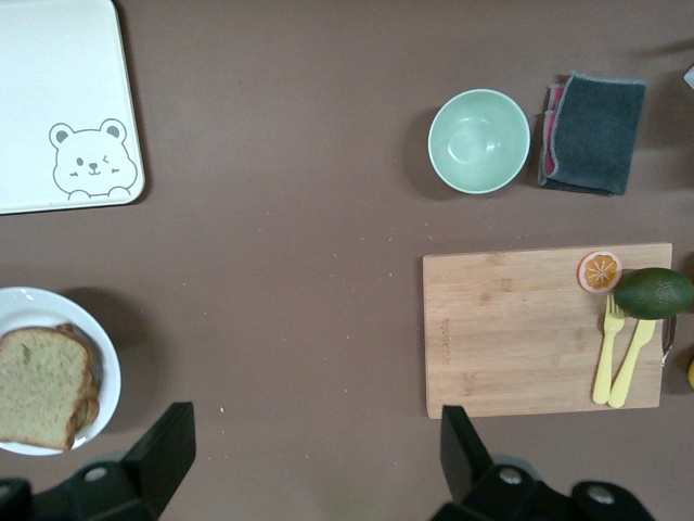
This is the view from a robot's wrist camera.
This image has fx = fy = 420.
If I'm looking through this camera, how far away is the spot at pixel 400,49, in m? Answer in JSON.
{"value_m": 0.525}
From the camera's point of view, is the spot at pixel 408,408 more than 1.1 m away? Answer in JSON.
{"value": false}
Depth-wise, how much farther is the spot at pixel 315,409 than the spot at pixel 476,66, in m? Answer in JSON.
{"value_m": 0.094}
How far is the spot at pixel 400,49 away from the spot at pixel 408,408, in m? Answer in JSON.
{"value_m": 0.491}
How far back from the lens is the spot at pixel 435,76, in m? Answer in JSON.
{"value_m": 0.530}
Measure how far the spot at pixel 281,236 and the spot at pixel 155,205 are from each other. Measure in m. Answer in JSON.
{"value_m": 0.177}
